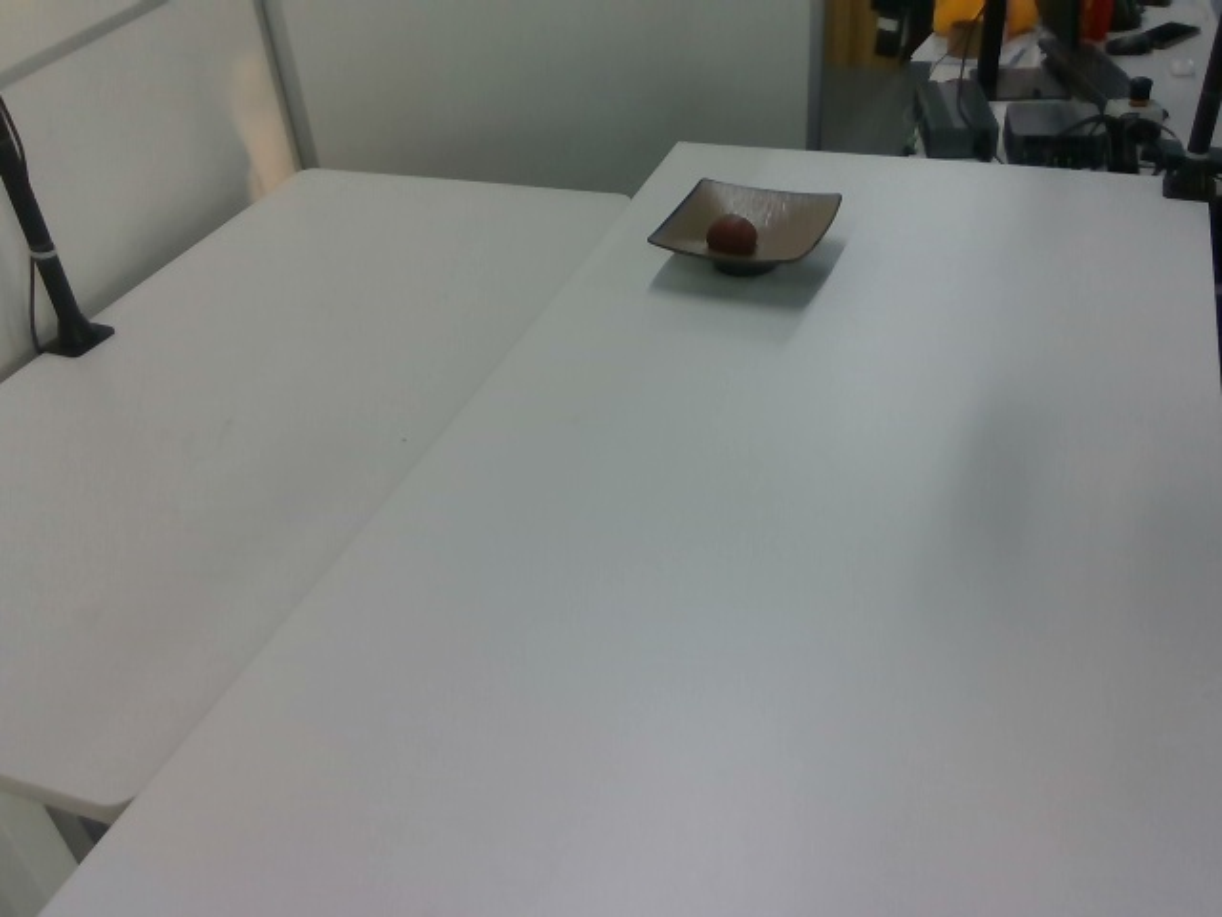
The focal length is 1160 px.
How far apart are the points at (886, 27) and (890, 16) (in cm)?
1.7
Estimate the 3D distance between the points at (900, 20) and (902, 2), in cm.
3.1
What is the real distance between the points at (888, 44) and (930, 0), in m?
0.10
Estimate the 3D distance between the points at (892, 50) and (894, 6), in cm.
4.7
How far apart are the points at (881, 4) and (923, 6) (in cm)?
12.1
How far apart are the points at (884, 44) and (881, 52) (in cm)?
1.1
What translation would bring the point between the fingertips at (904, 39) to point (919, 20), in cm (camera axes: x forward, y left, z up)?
2.6, -2.1, 2.8
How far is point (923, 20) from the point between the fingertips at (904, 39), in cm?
4.4
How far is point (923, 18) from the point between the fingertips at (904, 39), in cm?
4.4
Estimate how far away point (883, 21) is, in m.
1.04
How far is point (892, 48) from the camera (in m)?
1.05
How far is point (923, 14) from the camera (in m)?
1.11
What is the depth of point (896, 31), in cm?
103.9
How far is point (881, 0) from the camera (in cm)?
101.4
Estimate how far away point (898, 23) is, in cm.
103.6
